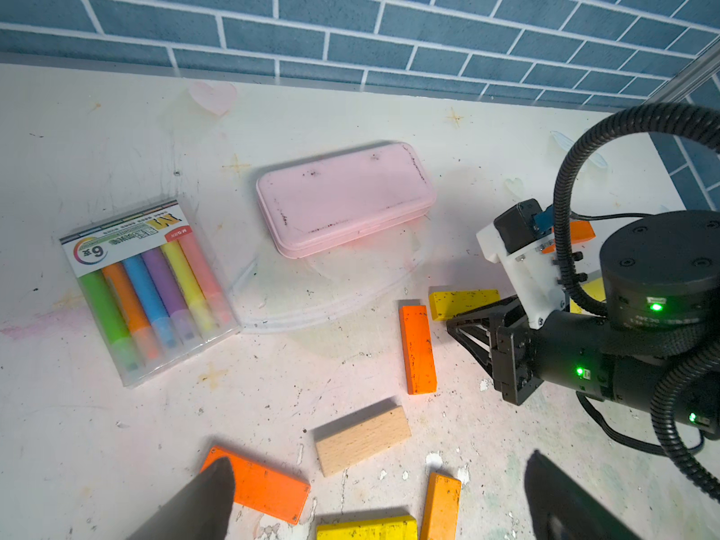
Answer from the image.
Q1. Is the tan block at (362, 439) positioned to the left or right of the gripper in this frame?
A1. Left.

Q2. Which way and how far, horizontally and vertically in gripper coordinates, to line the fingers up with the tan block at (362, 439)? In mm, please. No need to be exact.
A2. Left: 15 mm; down: 157 mm.

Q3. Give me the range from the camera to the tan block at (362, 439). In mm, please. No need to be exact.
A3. Around 281 mm.

